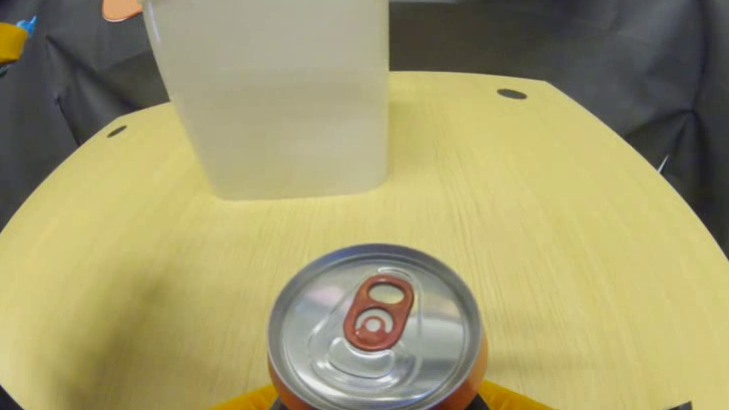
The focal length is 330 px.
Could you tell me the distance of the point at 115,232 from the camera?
0.29 m

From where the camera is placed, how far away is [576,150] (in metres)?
0.35

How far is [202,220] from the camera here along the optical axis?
283mm

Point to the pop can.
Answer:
(376, 339)

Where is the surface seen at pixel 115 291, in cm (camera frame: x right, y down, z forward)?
(-22.3, 7.2, 21.8)

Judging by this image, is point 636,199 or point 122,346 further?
point 636,199

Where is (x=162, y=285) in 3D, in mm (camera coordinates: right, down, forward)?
(-164, 65, 220)

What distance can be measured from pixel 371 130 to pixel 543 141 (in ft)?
0.80

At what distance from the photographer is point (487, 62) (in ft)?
2.00

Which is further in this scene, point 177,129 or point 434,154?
point 177,129

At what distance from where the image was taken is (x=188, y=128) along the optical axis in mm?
257

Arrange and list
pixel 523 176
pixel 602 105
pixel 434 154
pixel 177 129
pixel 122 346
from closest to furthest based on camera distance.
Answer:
pixel 122 346 → pixel 523 176 → pixel 434 154 → pixel 177 129 → pixel 602 105

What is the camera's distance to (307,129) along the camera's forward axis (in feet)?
0.84

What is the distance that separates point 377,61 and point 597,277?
24.1 centimetres

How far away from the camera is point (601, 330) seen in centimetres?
15.8

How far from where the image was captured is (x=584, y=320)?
0.548 feet

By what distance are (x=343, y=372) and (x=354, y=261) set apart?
0.138 feet

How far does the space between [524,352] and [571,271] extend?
3.37 inches
